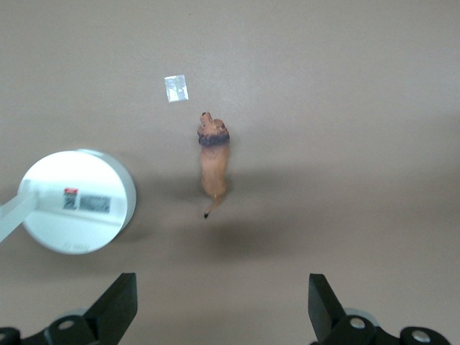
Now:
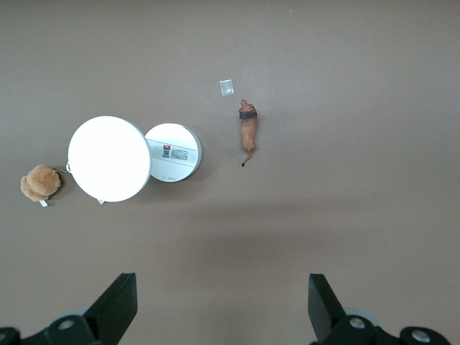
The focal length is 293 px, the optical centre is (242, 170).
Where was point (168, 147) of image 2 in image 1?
[73, 192]
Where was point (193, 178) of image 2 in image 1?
[123, 238]
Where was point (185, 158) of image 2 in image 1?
[106, 209]
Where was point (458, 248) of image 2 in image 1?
out of view
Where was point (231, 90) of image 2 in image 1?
[183, 92]
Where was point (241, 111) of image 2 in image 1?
[202, 133]
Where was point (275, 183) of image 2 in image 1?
[258, 241]
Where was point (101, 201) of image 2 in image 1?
out of view
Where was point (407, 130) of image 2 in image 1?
[451, 157]
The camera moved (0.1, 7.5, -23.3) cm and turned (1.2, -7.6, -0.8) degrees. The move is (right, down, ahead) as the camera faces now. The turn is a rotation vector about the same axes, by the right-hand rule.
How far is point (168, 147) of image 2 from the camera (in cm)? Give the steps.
Same point in image 1: (73, 192)
Lens distortion: small
With the camera's turn undone = (73, 192) rotated by (-1.2, 7.6, 0.8) degrees = (121, 195)
Shift in y = 195 - 147 = 48 px
Pixels from centre = 195 - 170 = 25 px
Depth = (focal length * move down - pixels from centre * move ahead) / shift = (293 * 7.5 - 25 * (-23.3)) / 48 = (2197.5 - (-582.5)) / 48 = 2780 / 48 = 57.9 cm
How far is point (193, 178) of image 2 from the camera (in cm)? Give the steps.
Same point in image 1: (123, 238)
Lens distortion: small
With the camera's turn undone = (123, 238) rotated by (-1.2, 7.6, 0.8) degrees = (165, 240)
Shift in y = 240 - 178 = 62 px
Pixels from centre = 240 - 170 = 70 px
Depth = (focal length * move down - pixels from centre * move ahead) / shift = (293 * 7.5 - 70 * (-23.3)) / 62 = (2197.5 - (-1631)) / 62 = 3828.5 / 62 = 61.8 cm
